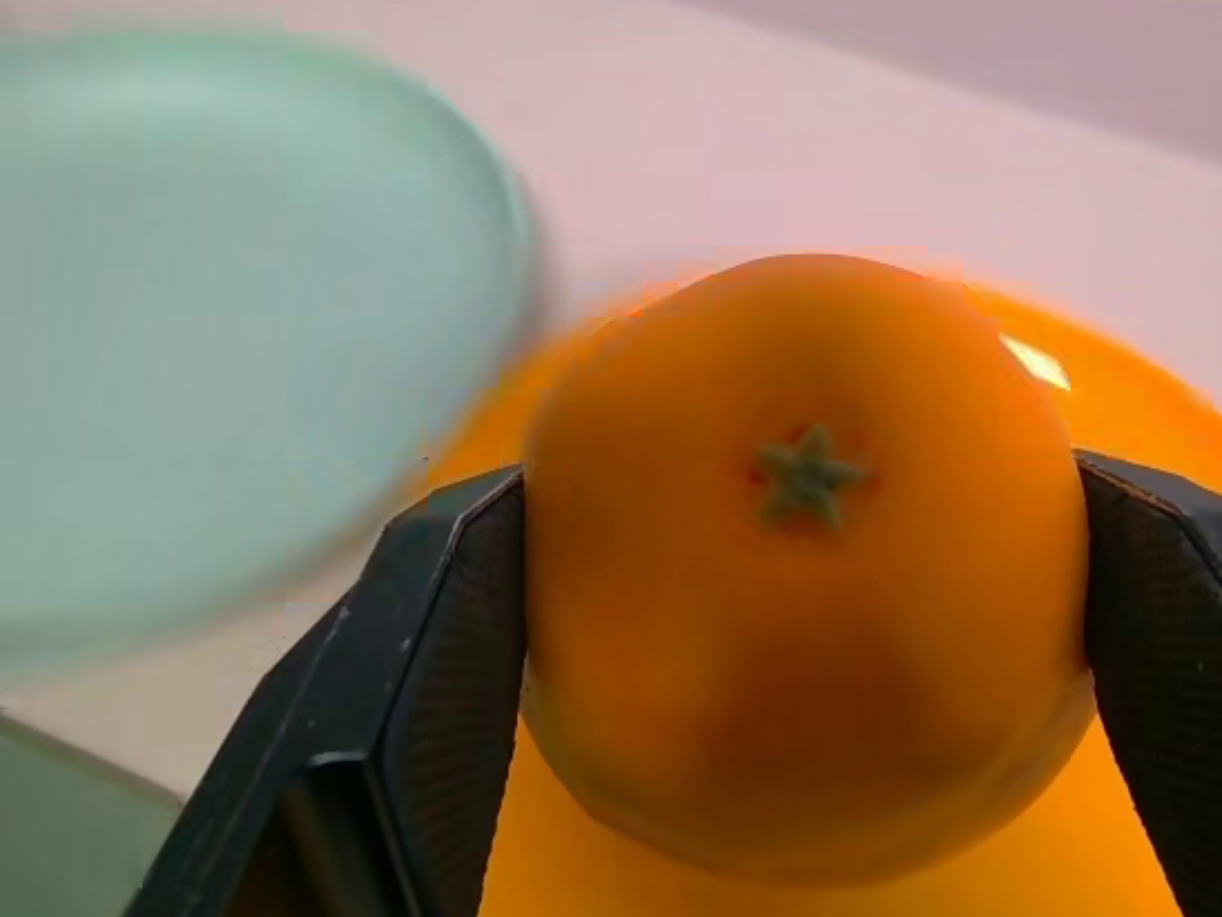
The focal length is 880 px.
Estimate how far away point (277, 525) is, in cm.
17.6
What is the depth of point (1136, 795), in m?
0.078
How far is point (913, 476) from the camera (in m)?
0.082
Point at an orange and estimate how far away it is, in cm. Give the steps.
Pixel: (806, 507)
Opposite edges: (808, 257), (808, 884)
Apparent size = 884 − 257 = 627 px
Physical size ≈ 6.3 cm
Depth = focal length × physical size / apparent size = 880 × 6.3 / 627 = 8.8 cm
